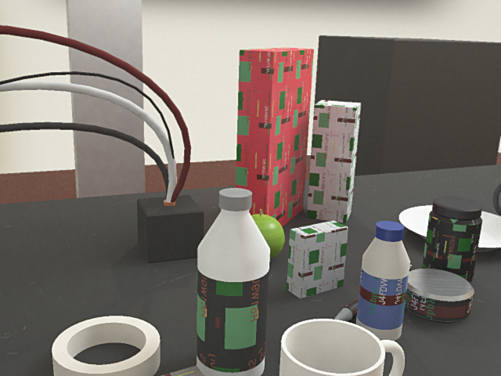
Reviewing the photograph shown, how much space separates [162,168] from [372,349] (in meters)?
0.435

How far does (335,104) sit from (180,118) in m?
0.328

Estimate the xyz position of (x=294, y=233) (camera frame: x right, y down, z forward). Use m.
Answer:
(0.055, 0.057, 0.689)

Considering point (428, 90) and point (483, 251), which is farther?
point (428, 90)

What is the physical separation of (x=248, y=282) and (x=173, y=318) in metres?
0.181

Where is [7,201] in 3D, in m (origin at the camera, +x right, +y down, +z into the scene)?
(-1.739, 0.098, 3.940)

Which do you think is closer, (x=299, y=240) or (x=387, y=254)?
(x=387, y=254)

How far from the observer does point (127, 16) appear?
300.6 cm

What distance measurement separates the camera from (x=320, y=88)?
8.367ft

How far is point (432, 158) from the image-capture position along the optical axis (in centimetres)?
224.7

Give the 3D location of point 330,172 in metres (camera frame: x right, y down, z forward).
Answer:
(0.140, -0.027, 0.959)

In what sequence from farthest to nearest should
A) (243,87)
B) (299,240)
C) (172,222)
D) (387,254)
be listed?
(243,87)
(172,222)
(299,240)
(387,254)

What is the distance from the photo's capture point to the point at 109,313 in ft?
2.115

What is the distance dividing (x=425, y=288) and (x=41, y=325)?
0.445 metres

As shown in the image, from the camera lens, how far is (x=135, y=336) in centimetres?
57.8

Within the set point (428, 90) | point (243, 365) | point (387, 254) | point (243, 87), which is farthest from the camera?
point (428, 90)

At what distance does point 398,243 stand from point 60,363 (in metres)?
0.359

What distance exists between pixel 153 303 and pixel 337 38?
195.1 centimetres

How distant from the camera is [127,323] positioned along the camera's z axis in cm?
57.9

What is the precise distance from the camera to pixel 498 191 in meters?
0.974

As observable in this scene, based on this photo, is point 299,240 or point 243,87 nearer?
point 299,240

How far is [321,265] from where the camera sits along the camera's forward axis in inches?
27.62

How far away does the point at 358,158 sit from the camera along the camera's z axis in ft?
7.550
